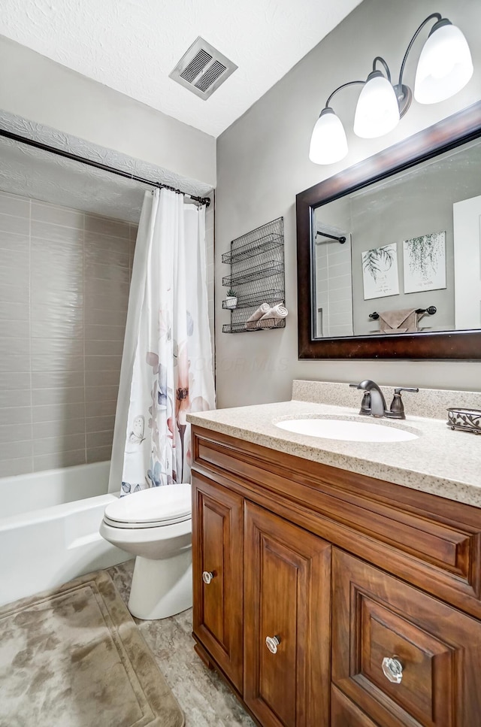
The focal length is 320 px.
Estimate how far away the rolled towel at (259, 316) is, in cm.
160.6
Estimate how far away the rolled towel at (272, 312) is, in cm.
153.2
